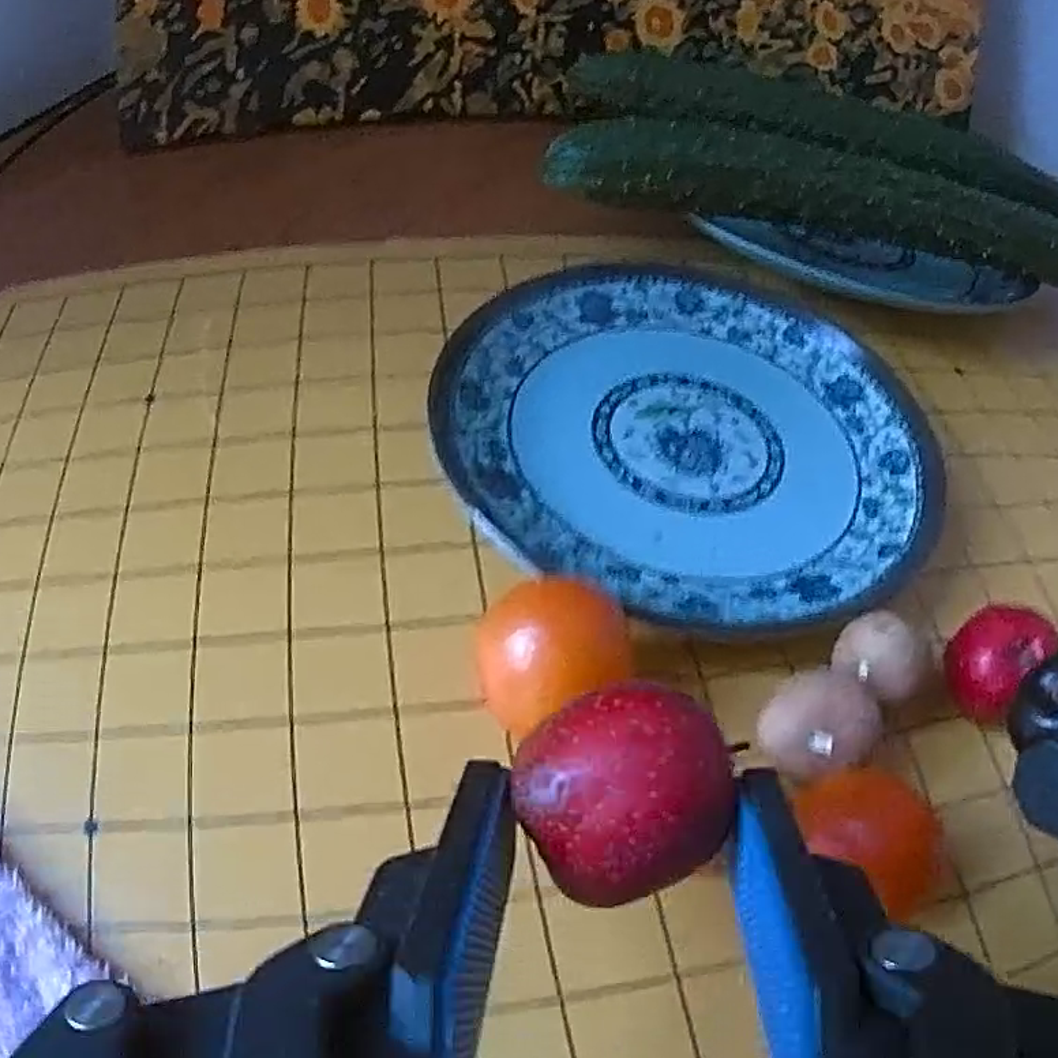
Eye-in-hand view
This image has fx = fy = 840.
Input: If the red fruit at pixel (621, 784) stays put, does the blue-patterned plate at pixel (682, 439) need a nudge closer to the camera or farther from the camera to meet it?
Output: closer
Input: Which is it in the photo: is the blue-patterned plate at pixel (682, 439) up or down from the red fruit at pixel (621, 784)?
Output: up
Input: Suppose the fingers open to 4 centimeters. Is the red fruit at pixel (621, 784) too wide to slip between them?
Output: no
